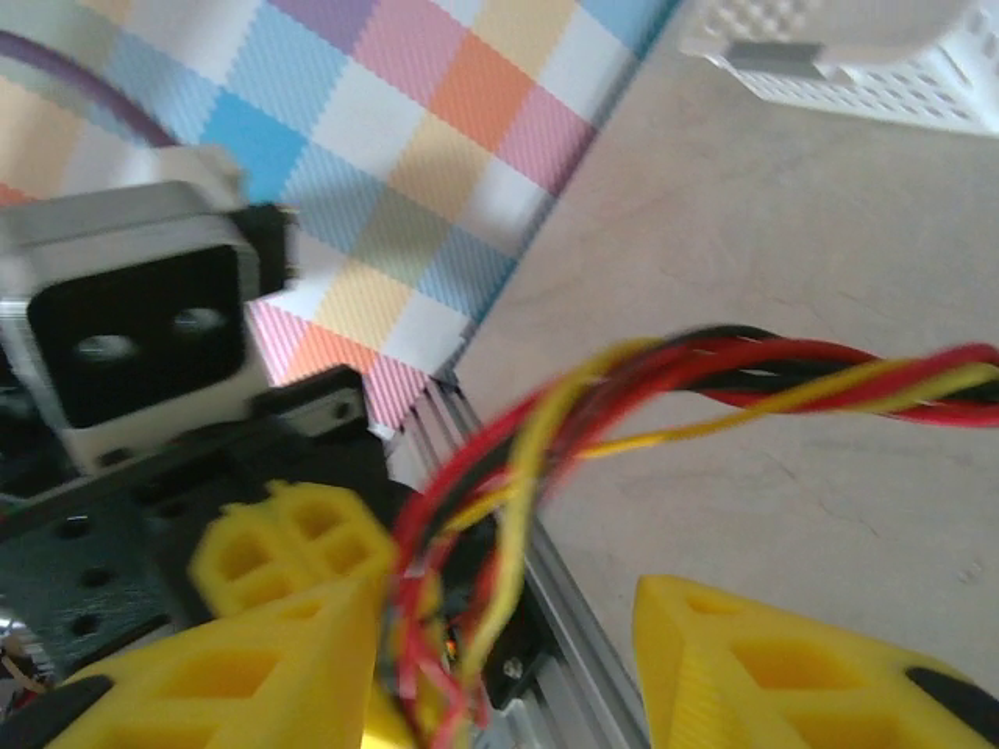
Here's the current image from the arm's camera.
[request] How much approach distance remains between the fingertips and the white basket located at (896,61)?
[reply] 23.4 cm
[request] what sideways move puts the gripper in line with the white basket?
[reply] right: 17.5 cm
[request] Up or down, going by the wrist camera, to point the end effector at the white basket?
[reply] up
